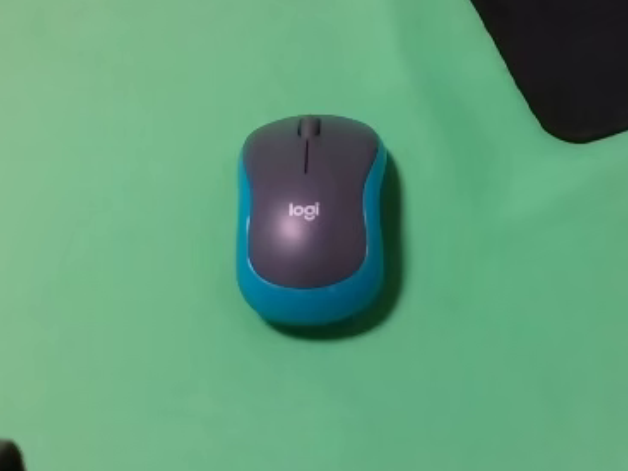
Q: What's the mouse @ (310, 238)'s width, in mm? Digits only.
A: 53
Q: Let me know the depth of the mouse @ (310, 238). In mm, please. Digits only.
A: 374
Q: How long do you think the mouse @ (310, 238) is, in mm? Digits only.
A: 85
